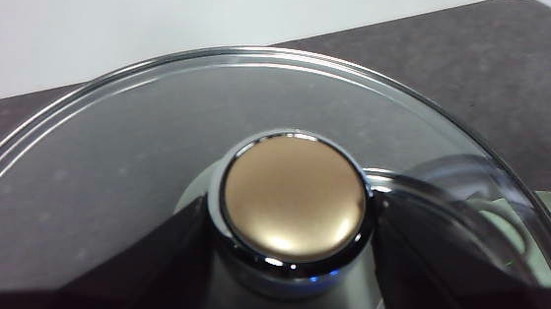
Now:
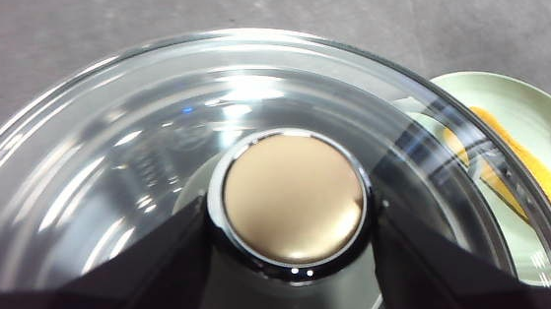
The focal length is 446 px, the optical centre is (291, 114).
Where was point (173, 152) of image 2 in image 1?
hidden
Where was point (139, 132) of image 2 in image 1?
hidden
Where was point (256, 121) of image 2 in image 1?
hidden
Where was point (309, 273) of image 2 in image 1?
moved
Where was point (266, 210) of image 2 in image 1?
moved
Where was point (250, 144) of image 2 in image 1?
moved
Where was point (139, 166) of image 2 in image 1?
hidden
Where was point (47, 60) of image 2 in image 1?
hidden
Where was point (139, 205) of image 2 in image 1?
hidden
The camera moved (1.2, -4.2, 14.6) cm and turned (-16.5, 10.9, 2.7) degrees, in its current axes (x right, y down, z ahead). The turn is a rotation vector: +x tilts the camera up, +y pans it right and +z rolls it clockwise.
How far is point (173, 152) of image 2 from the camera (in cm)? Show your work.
Match in image 1: hidden, so can't triangulate
Estimated depth ≈ 19.5 cm
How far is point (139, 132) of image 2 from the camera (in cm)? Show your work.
Match in image 1: hidden, so can't triangulate
Estimated depth ≈ 19.2 cm
